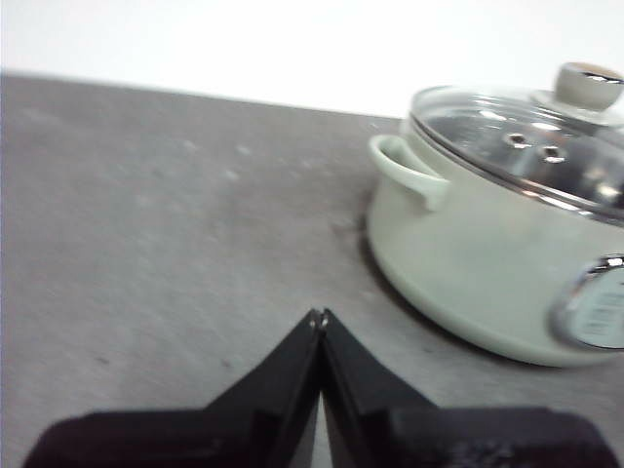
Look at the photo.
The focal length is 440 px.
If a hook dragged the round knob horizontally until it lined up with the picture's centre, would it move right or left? Left
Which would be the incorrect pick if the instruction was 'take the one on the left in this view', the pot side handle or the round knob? The round knob
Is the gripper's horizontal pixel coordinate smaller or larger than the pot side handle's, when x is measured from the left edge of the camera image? Smaller
